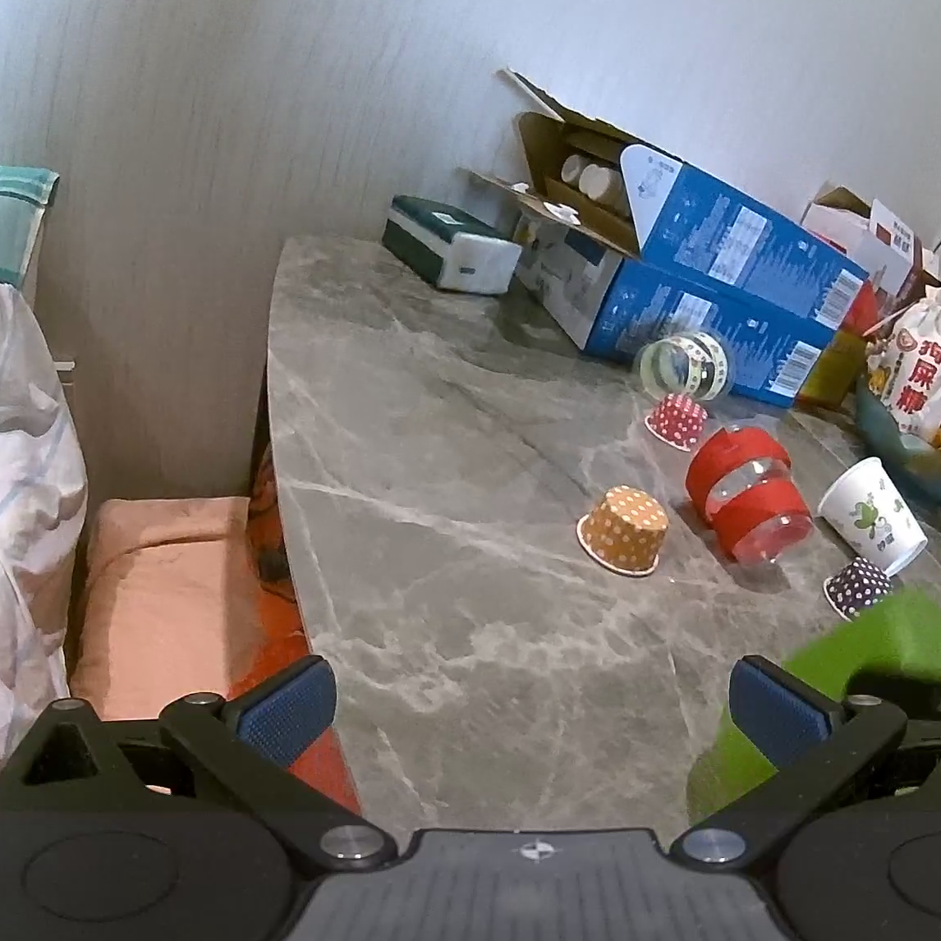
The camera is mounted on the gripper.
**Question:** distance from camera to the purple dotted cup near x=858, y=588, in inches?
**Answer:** approximately 14.4 inches

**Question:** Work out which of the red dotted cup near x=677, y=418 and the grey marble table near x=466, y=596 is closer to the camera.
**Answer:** the grey marble table

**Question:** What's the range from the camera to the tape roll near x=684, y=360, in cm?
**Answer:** approximately 51.1 centimetres

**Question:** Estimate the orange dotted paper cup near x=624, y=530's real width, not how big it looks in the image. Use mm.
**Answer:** approximately 43 millimetres

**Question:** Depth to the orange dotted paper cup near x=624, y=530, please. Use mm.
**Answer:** approximately 314 millimetres

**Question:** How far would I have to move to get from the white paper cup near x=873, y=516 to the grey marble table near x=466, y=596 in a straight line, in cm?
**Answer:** approximately 33.4 centimetres

